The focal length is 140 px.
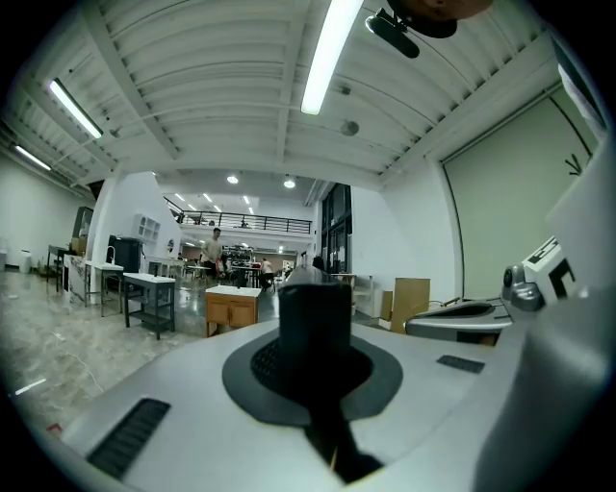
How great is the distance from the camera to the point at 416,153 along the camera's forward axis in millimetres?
1614

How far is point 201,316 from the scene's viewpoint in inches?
67.57

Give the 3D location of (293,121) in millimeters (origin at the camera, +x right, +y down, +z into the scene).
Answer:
(-165, -1598, 1528)

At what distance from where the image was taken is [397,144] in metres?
1.687

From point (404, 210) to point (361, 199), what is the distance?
4.682ft

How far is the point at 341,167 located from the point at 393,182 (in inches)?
38.26

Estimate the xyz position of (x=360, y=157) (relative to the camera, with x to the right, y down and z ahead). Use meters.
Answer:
(0.885, -1.455, 2.083)

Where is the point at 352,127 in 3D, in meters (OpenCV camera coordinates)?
(0.480, -1.226, 1.219)

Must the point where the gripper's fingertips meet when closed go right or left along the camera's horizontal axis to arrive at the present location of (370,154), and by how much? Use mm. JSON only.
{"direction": "right", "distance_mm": 1008}

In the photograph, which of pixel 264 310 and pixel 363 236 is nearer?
pixel 264 310

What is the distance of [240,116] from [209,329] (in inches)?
103.45

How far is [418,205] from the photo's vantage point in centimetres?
176.2

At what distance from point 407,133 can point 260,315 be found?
354.4cm

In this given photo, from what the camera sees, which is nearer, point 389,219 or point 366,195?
point 389,219

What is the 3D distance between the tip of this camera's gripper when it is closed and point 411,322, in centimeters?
10.6

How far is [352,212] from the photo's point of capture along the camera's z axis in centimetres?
367.3

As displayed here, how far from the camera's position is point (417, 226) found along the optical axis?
1786 mm

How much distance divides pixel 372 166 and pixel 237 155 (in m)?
2.294

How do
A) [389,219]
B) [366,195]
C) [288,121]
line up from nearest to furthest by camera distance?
1. [288,121]
2. [389,219]
3. [366,195]

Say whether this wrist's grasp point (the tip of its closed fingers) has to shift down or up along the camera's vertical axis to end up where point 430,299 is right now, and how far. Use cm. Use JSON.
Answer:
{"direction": "down", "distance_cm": 62.1}

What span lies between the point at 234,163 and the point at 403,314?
3.458 metres

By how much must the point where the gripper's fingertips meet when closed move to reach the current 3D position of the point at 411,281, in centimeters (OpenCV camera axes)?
(148.9, 44.5, 167.5)

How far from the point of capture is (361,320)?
7.067 ft

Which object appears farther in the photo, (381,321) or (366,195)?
(366,195)

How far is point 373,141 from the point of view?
1.724m

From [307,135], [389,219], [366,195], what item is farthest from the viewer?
[366,195]

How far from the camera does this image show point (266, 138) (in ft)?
5.908
